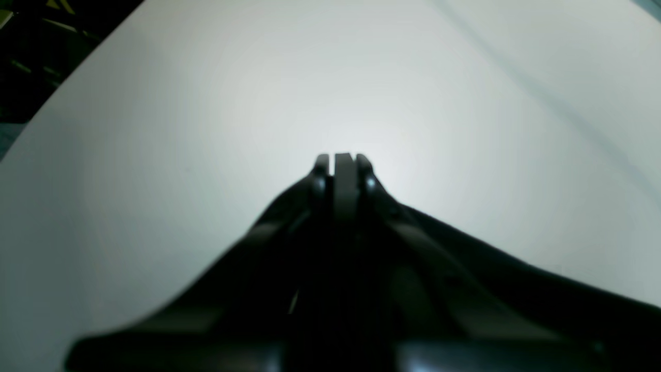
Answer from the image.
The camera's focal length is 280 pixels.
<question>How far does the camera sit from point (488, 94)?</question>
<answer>Its depth is about 25.6 centimeters.</answer>
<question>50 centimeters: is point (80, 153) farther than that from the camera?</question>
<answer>No.</answer>
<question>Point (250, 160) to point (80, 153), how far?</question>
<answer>Roughly 13.6 centimeters.</answer>
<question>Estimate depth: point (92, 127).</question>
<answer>Roughly 23.1 centimeters from the viewpoint.</answer>
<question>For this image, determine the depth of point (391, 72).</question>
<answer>Depth: 26.4 centimeters.</answer>
